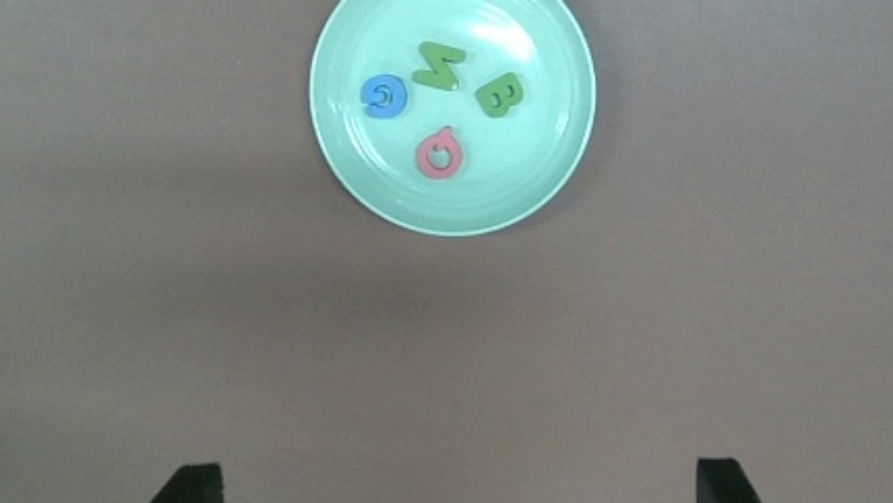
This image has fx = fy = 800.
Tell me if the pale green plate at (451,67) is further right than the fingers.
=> no
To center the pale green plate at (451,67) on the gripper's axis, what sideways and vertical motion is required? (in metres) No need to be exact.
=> left: 0.03 and up: 0.09
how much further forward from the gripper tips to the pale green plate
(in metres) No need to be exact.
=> 0.42
